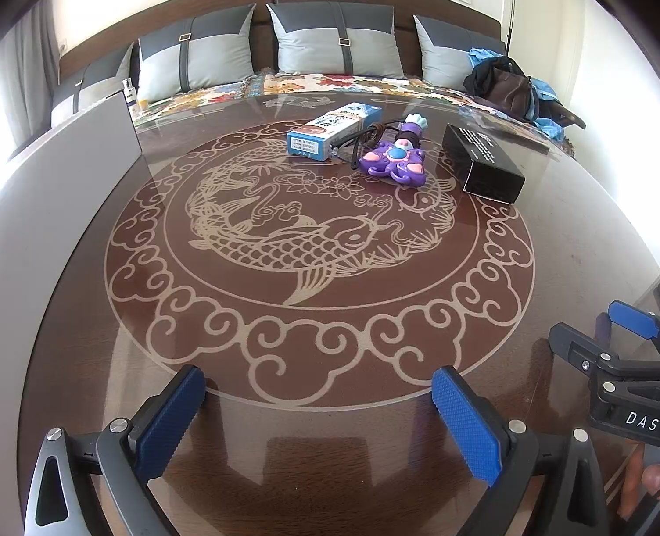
**Question:** Between the spot at pixel x=166, y=205 and the spot at pixel x=415, y=422, which is nearer the lens? Return JSON.
**Answer:** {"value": "spot at pixel x=415, y=422"}

**Question:** If you measured from the camera, how much farther would the spot at pixel x=208, y=150 be than the spot at pixel x=460, y=185 in centimeters? Return JSON.
**Answer:** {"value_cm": 3.5}

**Question:** How far off is the spot at pixel x=347, y=292 from whoever took this picture in centimeters? Return JSON.
**Answer:** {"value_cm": 14.2}

**Question:** The spot at pixel x=367, y=500: less than 6cm from camera? Return JSON.
**Answer:** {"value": false}

**Question:** what is distance of the spot at pixel x=194, y=496 to the camera
Use centimeters. Return JSON.
**Answer:** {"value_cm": 7.0}

